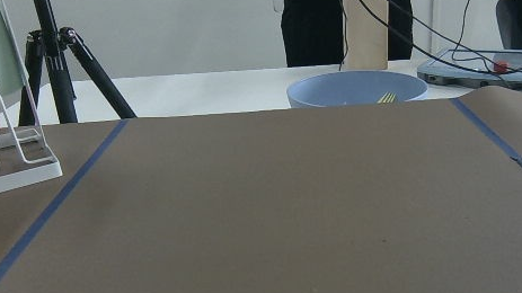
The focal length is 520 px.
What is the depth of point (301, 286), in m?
0.318
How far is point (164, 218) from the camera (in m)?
0.405
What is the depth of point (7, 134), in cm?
55.3
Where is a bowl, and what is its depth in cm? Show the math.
Position in the image: (350, 87)
Edges: (288, 92), (425, 82)
Span in pixels = √((425 - 288)² + (92 - 82)²) = 137 px
Real span ≈ 19.5 cm
Depth = focal length · real span / span in pixels = 520 · 19.5 / 137 = 74.0 cm
